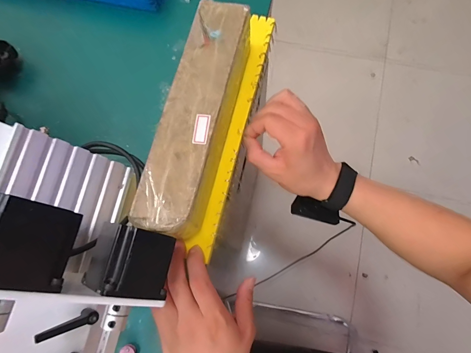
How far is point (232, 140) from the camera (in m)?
0.355
